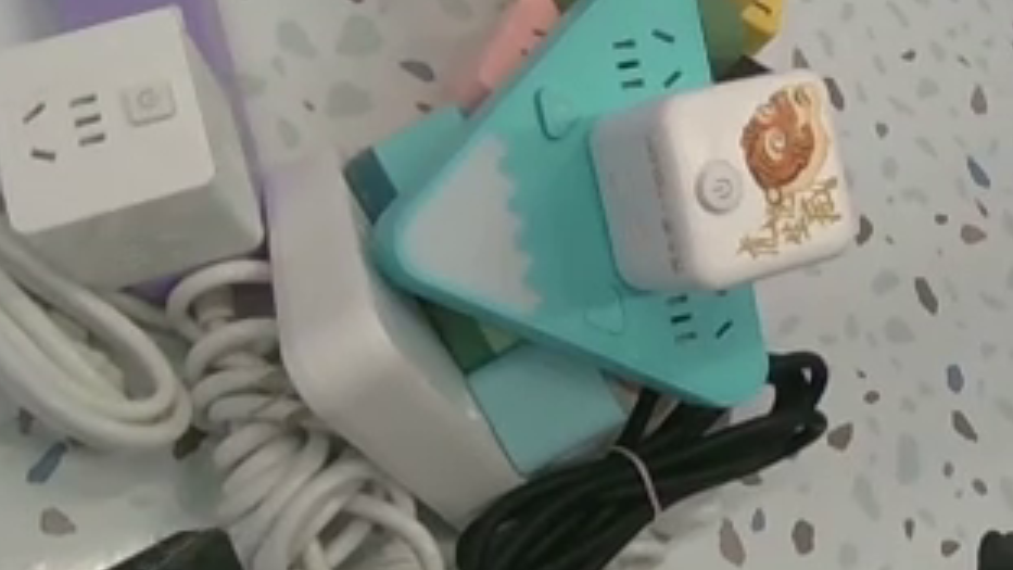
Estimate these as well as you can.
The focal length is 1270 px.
will need to grip the white cube adapter located at (721, 180), how wide is it
(Unit: centimetres)
7.1 cm

What depth does the camera see the white cube adapter located at (721, 180) at? (Unit: centimetres)
35.4 cm

